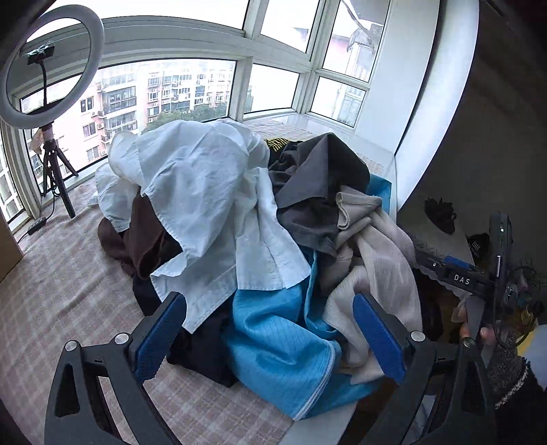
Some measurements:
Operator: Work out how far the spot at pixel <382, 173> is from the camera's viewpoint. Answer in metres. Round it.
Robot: 0.84 metres
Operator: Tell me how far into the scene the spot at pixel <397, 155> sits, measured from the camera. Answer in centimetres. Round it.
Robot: 116 centimetres
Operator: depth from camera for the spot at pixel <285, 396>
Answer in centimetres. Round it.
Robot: 16 centimetres
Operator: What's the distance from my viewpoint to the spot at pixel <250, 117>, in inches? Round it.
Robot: 39 inches
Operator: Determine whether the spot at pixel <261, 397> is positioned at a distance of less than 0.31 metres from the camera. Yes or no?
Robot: yes
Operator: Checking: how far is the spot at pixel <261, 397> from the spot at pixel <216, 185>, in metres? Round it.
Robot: 0.26 metres
